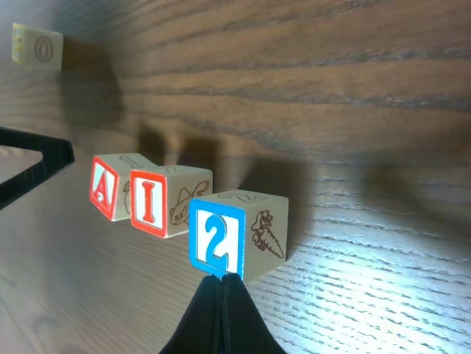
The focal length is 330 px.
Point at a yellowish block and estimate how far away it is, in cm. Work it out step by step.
Pixel: (38, 45)
Opposite edges: (33, 65), (40, 28)
Apparent span = sqrt((40 - 33)**2 + (65 - 28)**2) = 38 px
True span ~ 3.0 cm
Distance from the camera = focal length * true span / apparent span = 330 * 3.0 / 38 = 26.1 cm
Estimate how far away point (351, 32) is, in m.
0.11
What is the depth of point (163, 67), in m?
0.19
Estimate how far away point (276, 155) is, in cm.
13.9
